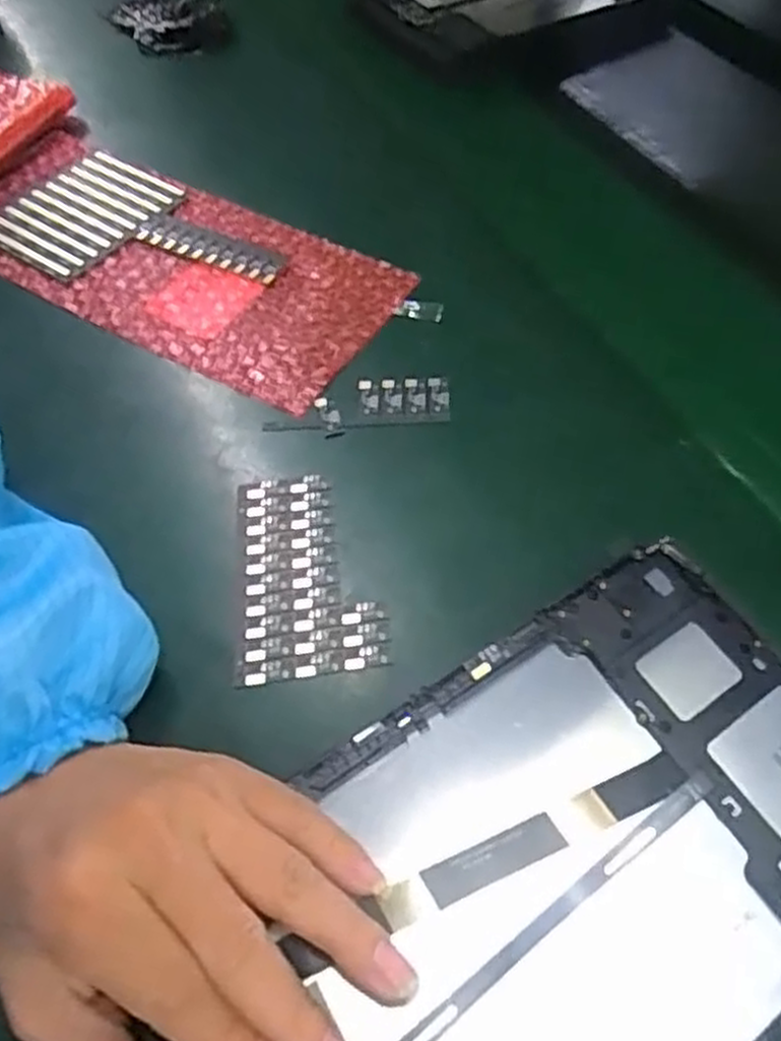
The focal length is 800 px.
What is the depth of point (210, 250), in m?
0.476
